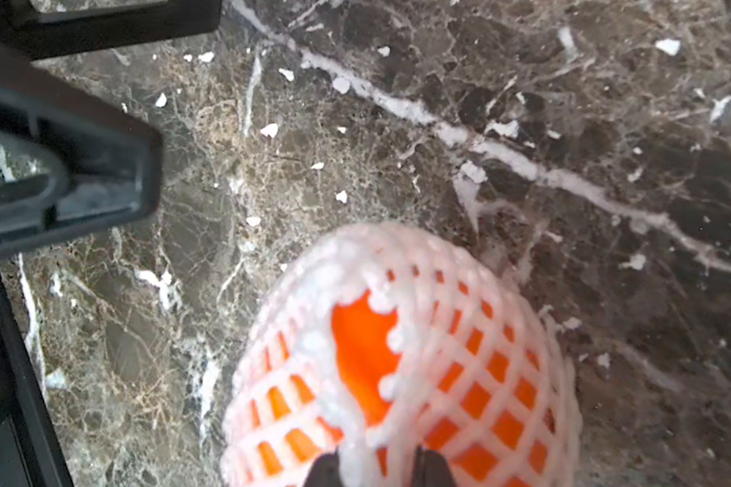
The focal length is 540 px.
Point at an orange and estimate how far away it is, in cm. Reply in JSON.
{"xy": [359, 356], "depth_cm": 10.0}
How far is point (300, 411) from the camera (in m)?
0.099
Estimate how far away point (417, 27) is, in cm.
20.1
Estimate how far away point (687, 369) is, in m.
0.142
